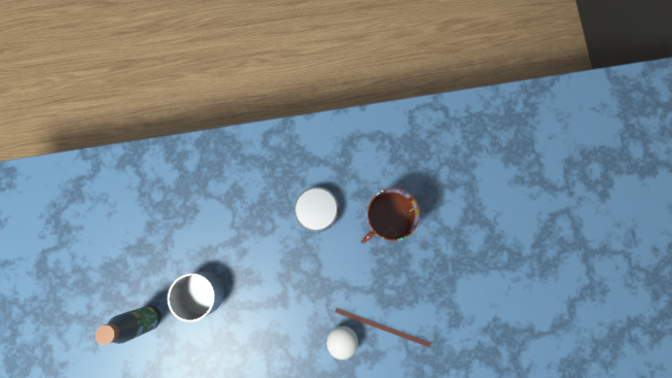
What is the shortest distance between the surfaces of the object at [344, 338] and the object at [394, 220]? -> 15.6 centimeters
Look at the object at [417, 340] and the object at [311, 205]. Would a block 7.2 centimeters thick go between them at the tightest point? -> yes
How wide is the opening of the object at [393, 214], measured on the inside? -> 8.6 centimeters
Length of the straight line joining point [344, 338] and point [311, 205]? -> 24.5 centimeters
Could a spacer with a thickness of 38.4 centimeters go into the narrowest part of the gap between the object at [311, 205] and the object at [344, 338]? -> no
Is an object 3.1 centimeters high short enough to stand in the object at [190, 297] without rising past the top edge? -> yes
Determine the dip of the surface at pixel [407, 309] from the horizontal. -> 0°
